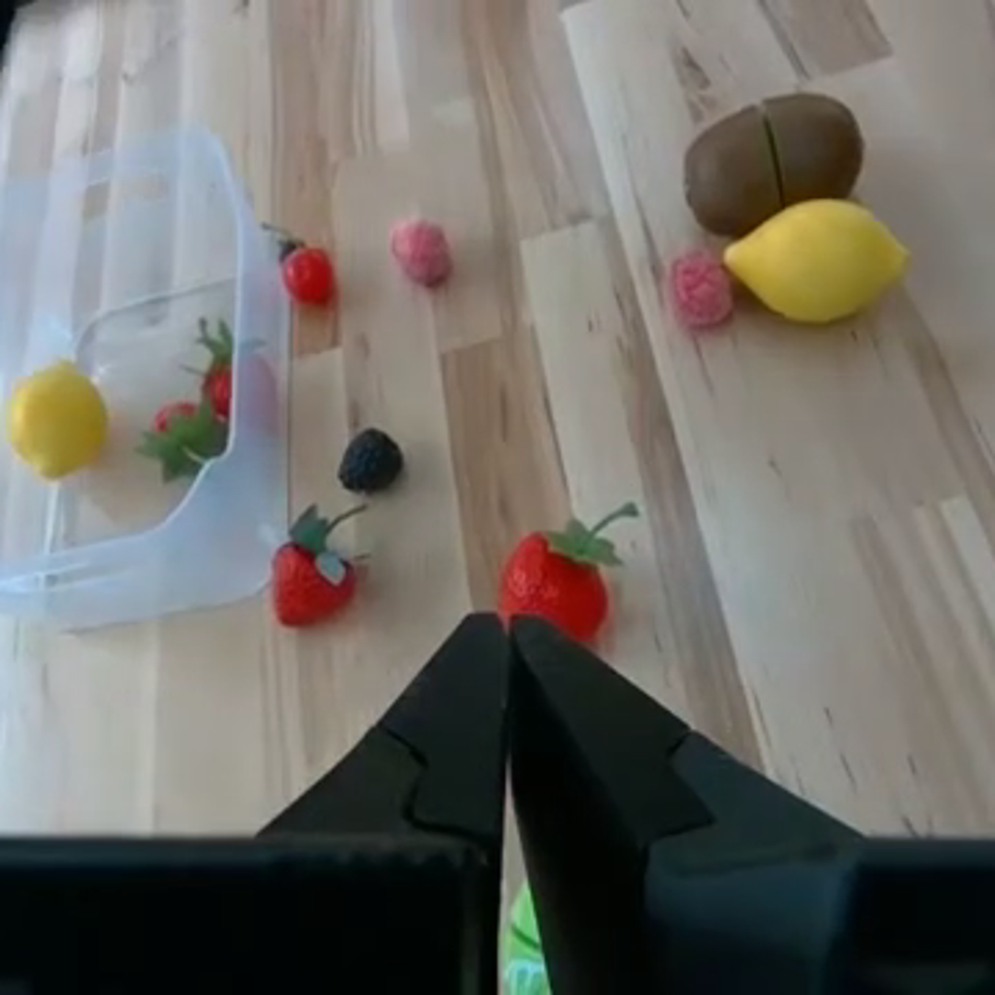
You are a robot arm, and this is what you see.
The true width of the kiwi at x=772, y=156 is 39 millimetres.
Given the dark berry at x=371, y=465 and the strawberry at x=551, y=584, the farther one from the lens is the dark berry.
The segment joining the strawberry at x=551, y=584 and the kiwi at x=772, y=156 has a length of 180 millimetres.
